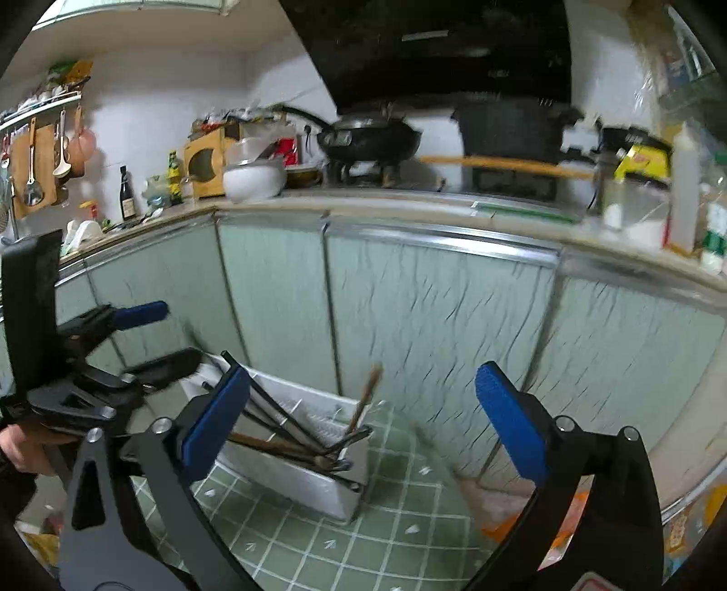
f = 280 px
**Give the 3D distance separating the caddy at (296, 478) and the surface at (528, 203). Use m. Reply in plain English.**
Around 0.589 m.

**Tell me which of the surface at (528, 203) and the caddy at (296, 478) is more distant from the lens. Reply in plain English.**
My answer is the surface at (528, 203).

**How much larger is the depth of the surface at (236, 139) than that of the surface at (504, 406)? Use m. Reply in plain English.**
0.793 m behind.

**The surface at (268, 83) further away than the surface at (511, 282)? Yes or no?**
yes

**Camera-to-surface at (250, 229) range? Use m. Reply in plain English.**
Looks like 0.703 m.

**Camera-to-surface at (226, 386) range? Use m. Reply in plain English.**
It's about 0.091 m away.

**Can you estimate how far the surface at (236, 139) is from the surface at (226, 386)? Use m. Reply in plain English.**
That's roughly 1.086 m.

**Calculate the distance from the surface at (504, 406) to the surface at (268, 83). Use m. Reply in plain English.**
They're about 1.657 m apart.

